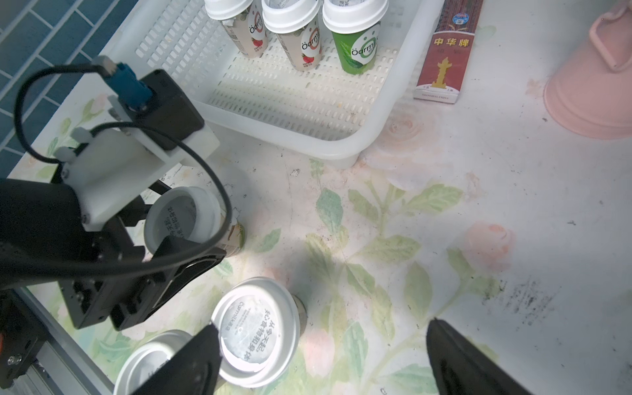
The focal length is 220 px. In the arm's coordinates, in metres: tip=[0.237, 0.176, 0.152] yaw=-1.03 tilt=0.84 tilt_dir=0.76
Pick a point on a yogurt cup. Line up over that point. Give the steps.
Yogurt cup: at (352, 18)
Where the gripper would land: (353, 308)
Gap right in the image ≈ 0.019 m
Gap up in the image ≈ 0.264 m
Image right, in the arm's axes = (cos(yaw), sin(yaw)) = (cos(-1.03), sin(-1.03)) = (0.515, -0.857)
Image up, in the arm's axes = (-sin(yaw), cos(yaw)) = (0.857, 0.515)
Move = gap right * image right + gap up * image up = 0.019 * (0.515, -0.857) + 0.264 * (0.857, 0.515) = (0.236, 0.120) m
Goal = tip + move = (0.237, 0.176) + (0.236, 0.120) = (0.473, 0.296) m
Distance to move = sqrt(0.236^2 + 0.120^2) = 0.265 m
Already lined up (within 0.02 m)? 0.265 >= 0.02, so no
